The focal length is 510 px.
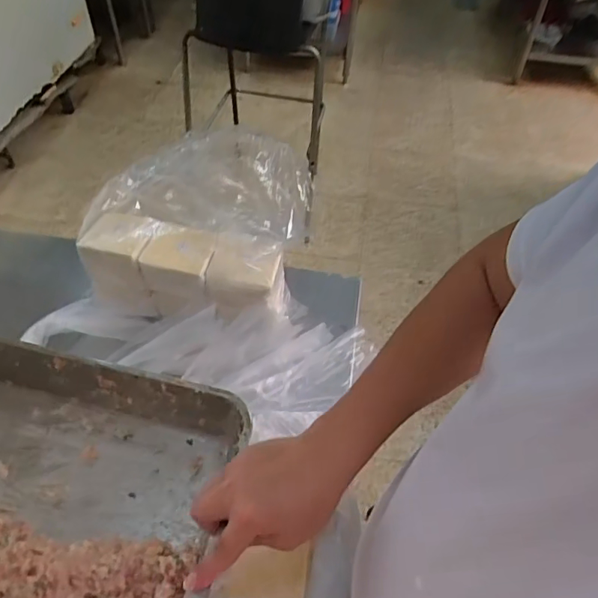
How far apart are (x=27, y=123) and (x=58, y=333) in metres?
2.135

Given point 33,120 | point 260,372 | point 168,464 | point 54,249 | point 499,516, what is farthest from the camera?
point 33,120

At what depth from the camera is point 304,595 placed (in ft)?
1.831

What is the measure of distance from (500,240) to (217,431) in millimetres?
423

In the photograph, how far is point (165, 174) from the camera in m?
0.747

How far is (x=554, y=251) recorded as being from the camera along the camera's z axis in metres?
0.322

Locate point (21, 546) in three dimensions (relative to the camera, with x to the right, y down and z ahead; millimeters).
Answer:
(-289, 258, 528)

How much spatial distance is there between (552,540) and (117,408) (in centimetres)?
57.4

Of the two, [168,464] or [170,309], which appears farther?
[170,309]

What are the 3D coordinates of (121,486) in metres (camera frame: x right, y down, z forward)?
(-0.222, 0.235, 0.635)

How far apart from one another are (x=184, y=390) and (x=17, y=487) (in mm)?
234

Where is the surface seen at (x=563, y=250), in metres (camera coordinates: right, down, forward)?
(0.165, -0.030, 0.316)

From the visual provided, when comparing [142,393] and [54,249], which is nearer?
[142,393]

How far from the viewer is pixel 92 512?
2.011ft

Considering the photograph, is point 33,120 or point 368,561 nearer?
point 368,561

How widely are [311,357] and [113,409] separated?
285 millimetres

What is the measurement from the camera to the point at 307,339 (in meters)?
0.749

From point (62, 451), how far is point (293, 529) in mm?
384

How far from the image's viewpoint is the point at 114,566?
53.3 centimetres

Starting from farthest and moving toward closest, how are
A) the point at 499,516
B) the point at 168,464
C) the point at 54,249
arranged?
the point at 54,249 > the point at 168,464 > the point at 499,516

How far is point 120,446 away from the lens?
66.6 centimetres

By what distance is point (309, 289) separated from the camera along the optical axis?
83.2cm

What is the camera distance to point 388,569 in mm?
389
